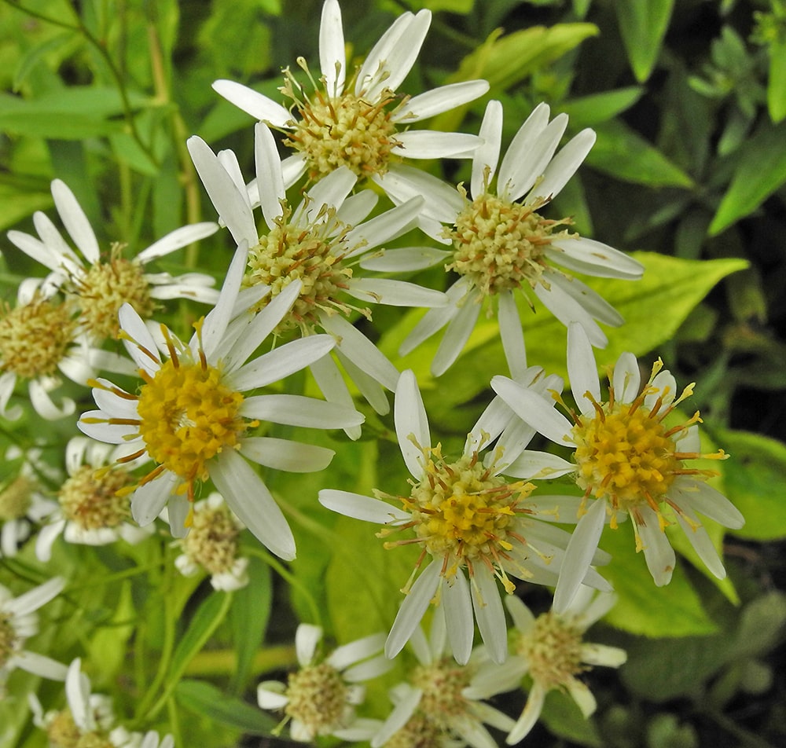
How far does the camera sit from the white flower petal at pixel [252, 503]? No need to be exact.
About 7 centimeters.

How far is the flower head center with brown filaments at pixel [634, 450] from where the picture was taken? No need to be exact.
About 8 centimeters.

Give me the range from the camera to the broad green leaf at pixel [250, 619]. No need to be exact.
About 9 centimeters.

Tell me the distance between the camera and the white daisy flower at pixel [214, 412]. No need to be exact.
About 7 centimeters.

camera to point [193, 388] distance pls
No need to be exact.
About 7 centimeters.

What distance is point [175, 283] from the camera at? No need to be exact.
About 9 centimeters.

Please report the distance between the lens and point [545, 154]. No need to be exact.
About 8 centimeters.

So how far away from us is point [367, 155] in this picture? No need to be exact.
About 8 centimeters.

